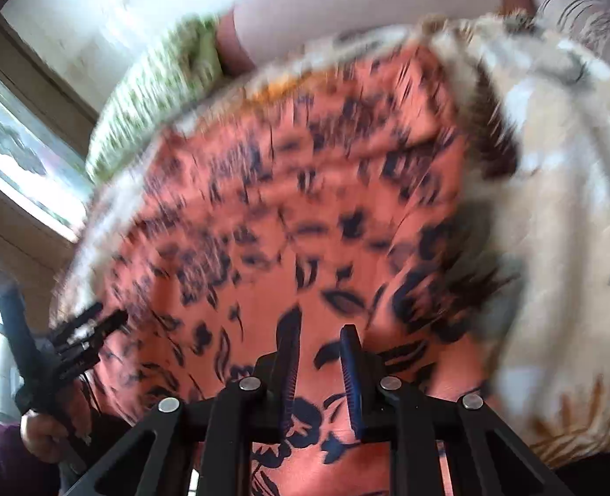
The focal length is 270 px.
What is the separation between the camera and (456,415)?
0.059 metres

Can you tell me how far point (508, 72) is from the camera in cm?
18.0

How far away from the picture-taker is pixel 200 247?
26.3cm

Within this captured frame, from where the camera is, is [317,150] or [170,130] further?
[170,130]

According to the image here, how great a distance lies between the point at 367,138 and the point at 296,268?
0.135 meters

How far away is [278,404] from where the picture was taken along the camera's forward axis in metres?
0.071

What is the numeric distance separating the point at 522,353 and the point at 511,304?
3.0cm

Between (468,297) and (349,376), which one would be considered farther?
(468,297)

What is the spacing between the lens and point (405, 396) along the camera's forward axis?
0.067m

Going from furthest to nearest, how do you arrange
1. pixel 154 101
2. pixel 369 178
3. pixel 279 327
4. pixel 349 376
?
1. pixel 154 101
2. pixel 369 178
3. pixel 279 327
4. pixel 349 376

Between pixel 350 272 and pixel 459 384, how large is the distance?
0.330 feet

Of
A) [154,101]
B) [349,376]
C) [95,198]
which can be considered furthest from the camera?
[95,198]

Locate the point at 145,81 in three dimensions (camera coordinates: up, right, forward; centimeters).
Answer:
(44.2, -42.3, 51.7)

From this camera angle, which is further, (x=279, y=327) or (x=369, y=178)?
(x=369, y=178)

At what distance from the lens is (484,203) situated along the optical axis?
160 millimetres

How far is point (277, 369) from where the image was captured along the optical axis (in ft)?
0.286

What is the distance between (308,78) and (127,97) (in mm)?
558

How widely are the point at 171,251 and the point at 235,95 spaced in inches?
16.64

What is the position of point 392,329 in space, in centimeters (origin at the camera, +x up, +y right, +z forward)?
(-4.1, 4.4, 12.6)

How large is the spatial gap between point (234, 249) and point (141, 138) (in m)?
0.613

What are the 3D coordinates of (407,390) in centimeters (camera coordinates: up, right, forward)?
(-4.3, 3.1, 7.0)

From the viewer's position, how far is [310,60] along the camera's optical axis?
44.7 centimetres

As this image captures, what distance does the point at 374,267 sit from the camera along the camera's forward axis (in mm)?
173
